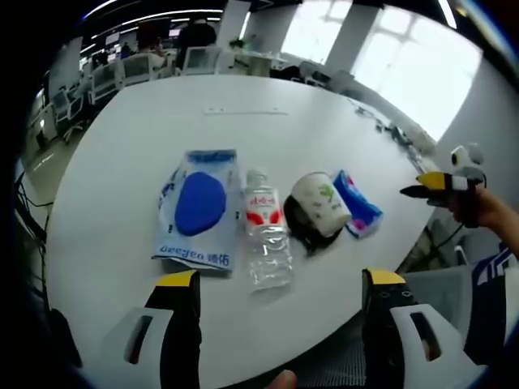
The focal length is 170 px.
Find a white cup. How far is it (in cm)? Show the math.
Location: (316, 194)
Opposite edges: (307, 213), (336, 191)
Apparent span = √((336 - 307)² + (213 - 191)²) = 36 px
Real span ≈ 5.3 cm
Distance from the camera = focal length × real span / apparent span = 170 × 5.3 / 36 = 25.0 cm
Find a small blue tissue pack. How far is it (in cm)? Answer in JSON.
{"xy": [200, 198], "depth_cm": 24.2}
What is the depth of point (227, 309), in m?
0.170
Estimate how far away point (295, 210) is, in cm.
27.8
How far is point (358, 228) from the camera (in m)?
0.297
